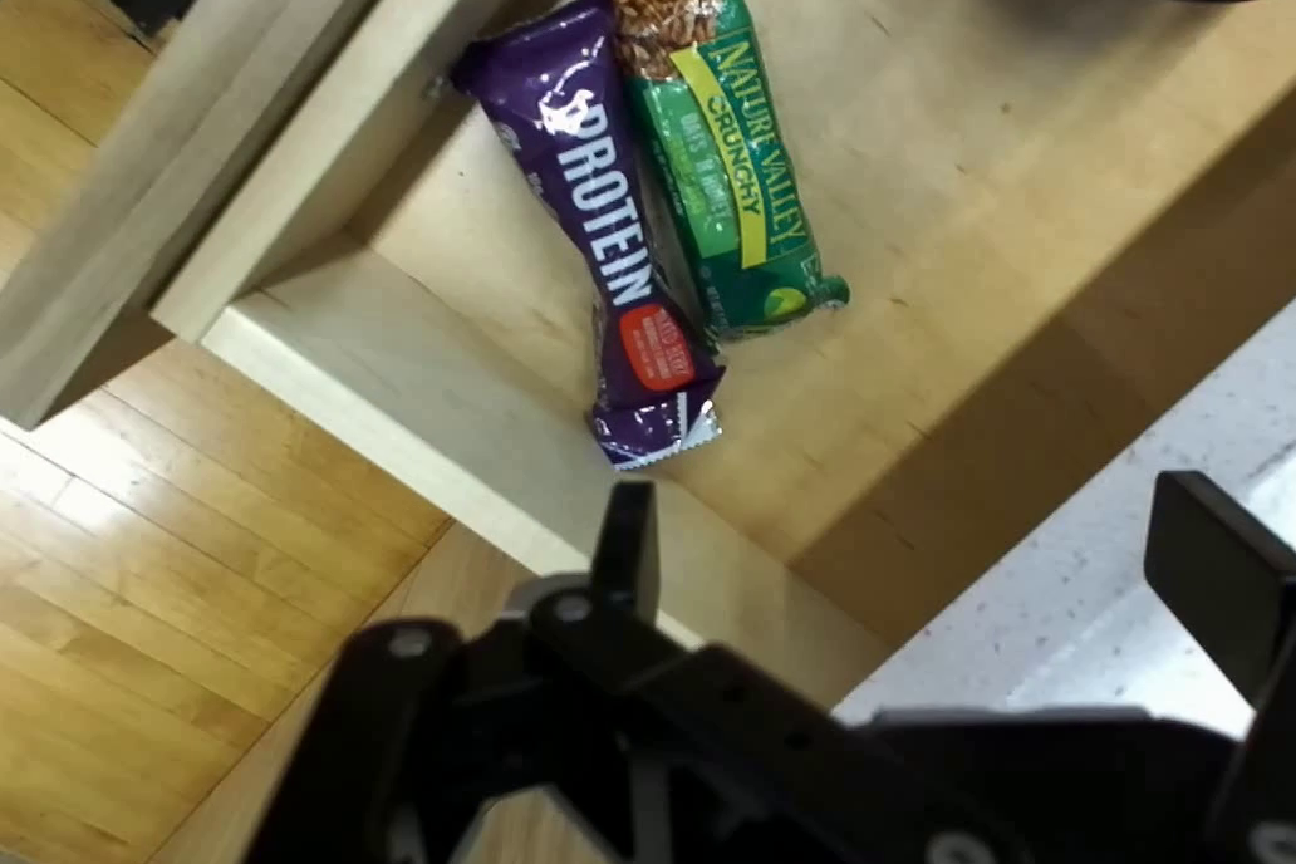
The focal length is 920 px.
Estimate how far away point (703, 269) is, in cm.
28.5
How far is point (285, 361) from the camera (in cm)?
21.9
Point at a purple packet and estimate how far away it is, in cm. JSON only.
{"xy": [541, 75], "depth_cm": 25.1}
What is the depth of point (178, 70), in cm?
17.7
